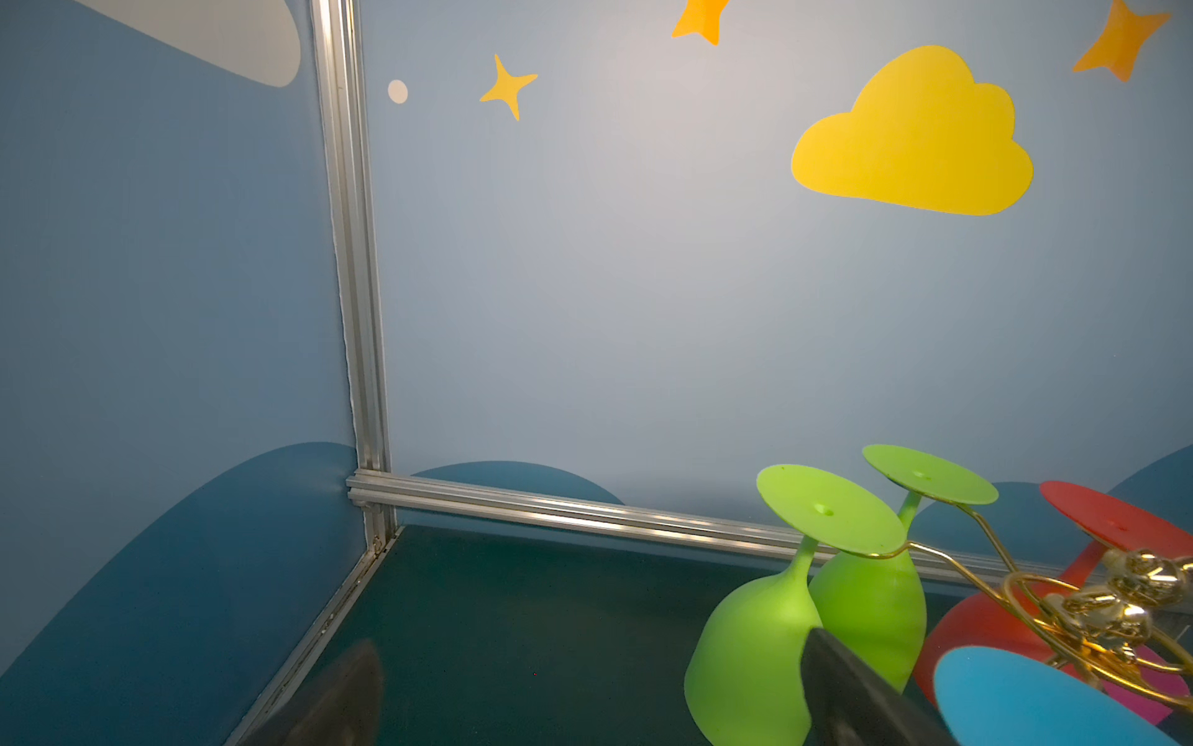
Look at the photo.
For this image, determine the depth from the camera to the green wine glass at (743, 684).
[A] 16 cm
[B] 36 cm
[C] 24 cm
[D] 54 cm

C

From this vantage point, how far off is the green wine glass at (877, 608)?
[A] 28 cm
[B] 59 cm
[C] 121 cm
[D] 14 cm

A

